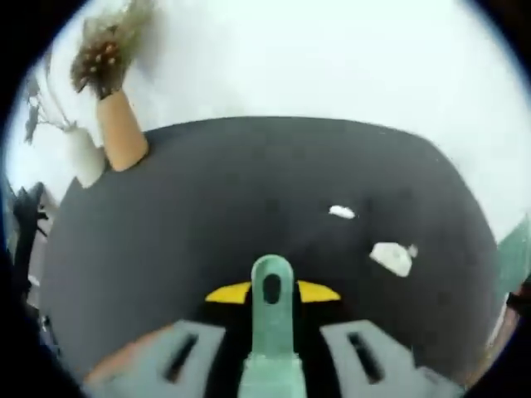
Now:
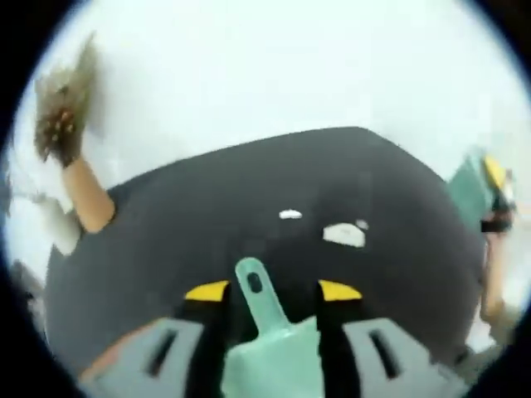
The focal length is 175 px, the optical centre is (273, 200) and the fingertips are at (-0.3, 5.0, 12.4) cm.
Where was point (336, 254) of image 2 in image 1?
[379, 279]
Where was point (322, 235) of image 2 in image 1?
[370, 250]
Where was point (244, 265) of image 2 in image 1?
[265, 265]
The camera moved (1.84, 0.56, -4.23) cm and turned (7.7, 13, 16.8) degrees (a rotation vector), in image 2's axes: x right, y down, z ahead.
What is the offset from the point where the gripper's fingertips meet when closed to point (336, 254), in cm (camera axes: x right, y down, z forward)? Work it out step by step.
Same point in image 1: (379, 279)
Lens distortion: too large to triangulate
Depth by eye ~ 21.4 cm
Right of the camera ~ 8.3 cm
Down from the camera ~ 7.1 cm
From the fingertips = (right, down, depth) - fingertips = (8.3, 7.1, 21.4) - (-0.3, 5.0, 12.4) = (8.6, 2.1, 9.0) cm
Is that point where the fingertips would close? no
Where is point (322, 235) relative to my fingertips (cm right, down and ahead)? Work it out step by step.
Same point in image 1: (370, 250)
Lens distortion: too large to triangulate
Depth by eye ~ 23.6 cm
Right of the camera ~ 6.8 cm
Down from the camera ~ 4.8 cm
From the fingertips = (right, down, depth) - fingertips = (6.8, 4.8, 23.6) - (-0.3, 5.0, 12.4) = (7.1, -0.2, 11.2) cm
Is that point where the fingertips would close? no
